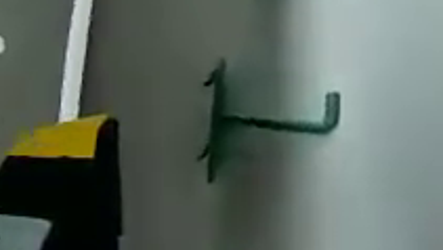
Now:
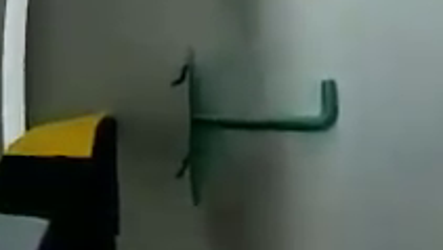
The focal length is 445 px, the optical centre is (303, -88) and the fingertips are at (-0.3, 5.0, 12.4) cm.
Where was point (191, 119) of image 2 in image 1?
[215, 114]
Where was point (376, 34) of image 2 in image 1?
[383, 56]
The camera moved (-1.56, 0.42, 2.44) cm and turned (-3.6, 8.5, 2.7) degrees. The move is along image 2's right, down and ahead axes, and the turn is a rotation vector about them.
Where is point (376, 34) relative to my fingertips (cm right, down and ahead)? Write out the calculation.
Same point in image 1: (383, 56)
Lens distortion: small
With the camera's turn undone = (383, 56) rotated by (3.6, -8.5, -2.7) degrees = (321, 21)
Shift in x = 321 - 376 = -55 px
Pixels from centre = 321 - 303 = 18 px
Depth = (focal length * move right - pixels from centre * move ahead) / shift = (445 * (-1.56) - 18 * 2.44) / (-55) = (-694.2 - 43.92) / (-55) = -738.12 / (-55) = 13.4 cm
Right of the camera ~ 2.3 cm
Down from the camera ~ 3.8 cm
Offset = (right, down, depth) - fingertips = (2.3, 3.8, 13.4) - (-0.3, 5.0, 12.4) = (2.6, -1.2, 1.0) cm
Between the fingers? maybe
